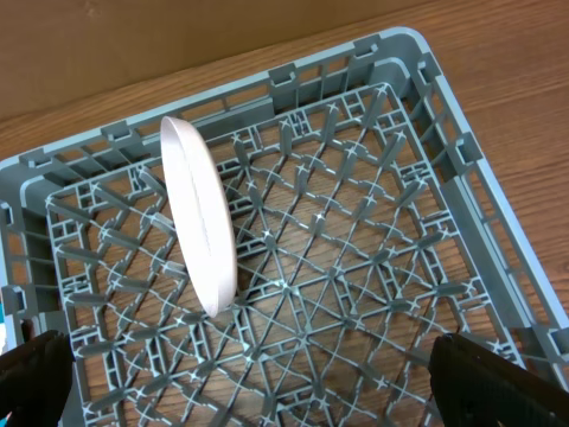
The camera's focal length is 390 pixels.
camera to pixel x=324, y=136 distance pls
Maybe 48 centimetres.
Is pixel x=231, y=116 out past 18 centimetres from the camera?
yes
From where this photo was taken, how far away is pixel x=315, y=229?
45 centimetres from the camera.
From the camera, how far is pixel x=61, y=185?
I'd say 46 centimetres.
